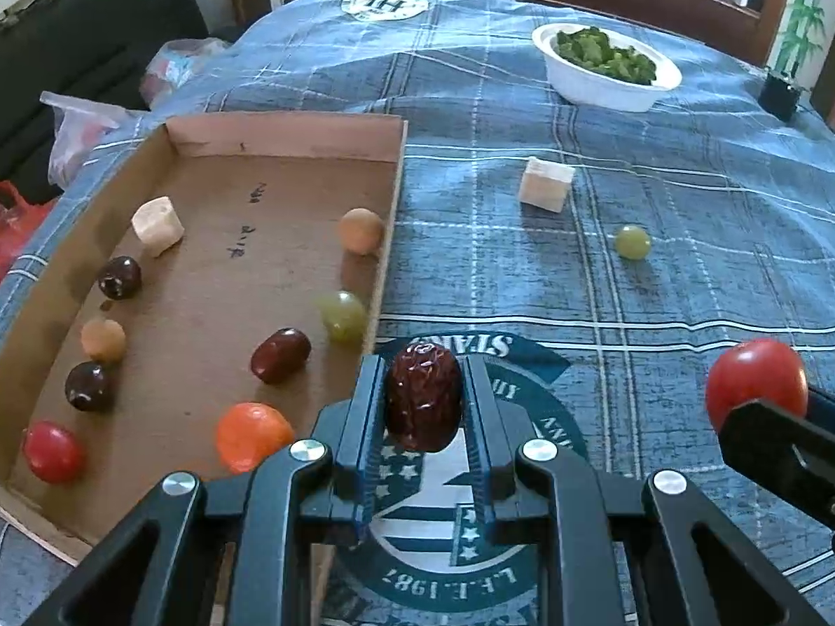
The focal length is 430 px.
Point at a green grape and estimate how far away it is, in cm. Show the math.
Location: (344, 315)
Edge pixels: (337, 292), (351, 343)
Span in the image = √((351 − 337)² + (343 − 292)²) = 53 px
True span ≈ 2.5 cm
Depth = focal length × true span ÷ span in the image = 430 × 2.5 ÷ 53 = 20.3 cm
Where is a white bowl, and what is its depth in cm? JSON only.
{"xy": [585, 87], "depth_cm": 33.4}
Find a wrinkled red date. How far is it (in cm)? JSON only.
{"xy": [422, 381], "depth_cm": 10.9}
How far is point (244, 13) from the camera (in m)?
1.184
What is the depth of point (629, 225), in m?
0.246
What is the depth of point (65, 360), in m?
0.184
